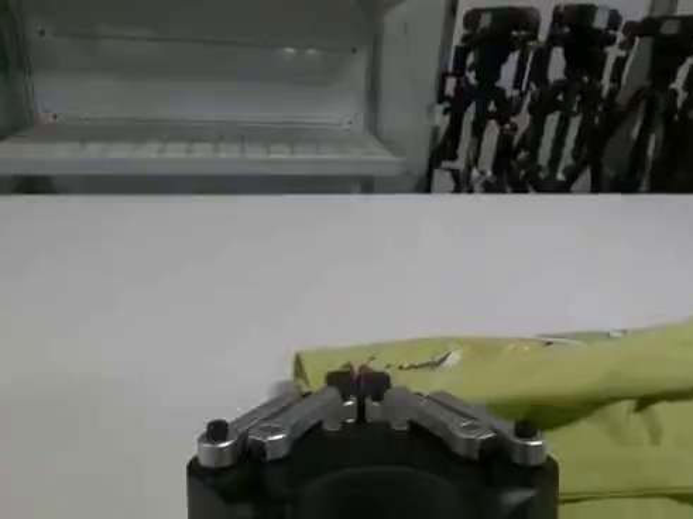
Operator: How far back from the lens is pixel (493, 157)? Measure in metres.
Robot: 1.143 m, roughly.
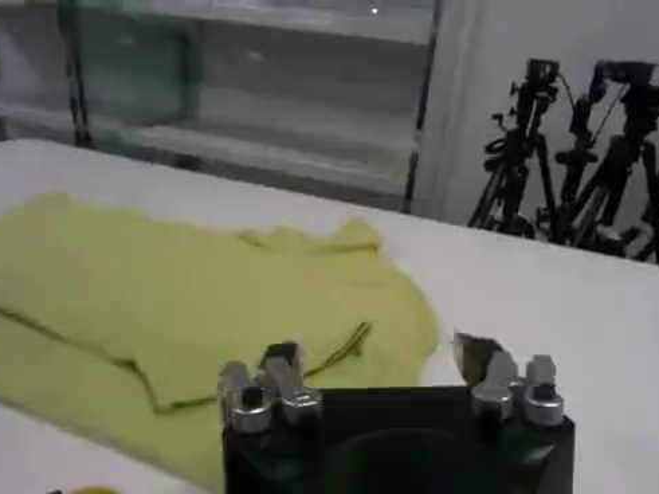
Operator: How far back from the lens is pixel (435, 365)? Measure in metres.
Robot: 0.348 m, roughly.
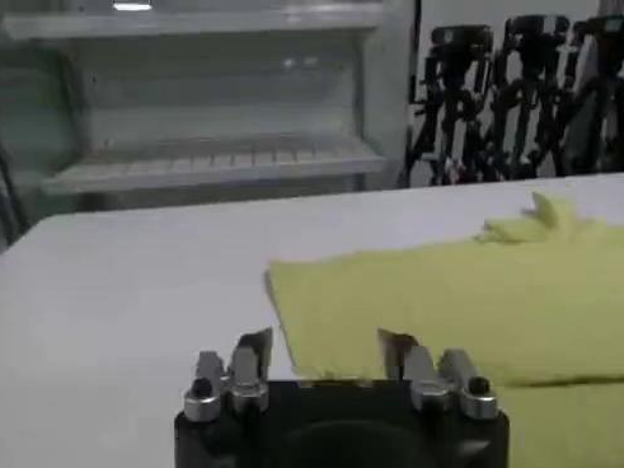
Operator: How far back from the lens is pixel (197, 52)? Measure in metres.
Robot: 1.305 m, roughly.
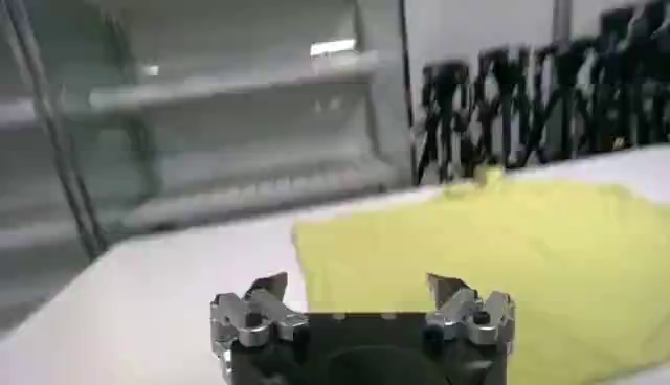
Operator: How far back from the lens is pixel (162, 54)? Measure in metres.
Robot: 1.002 m, roughly.
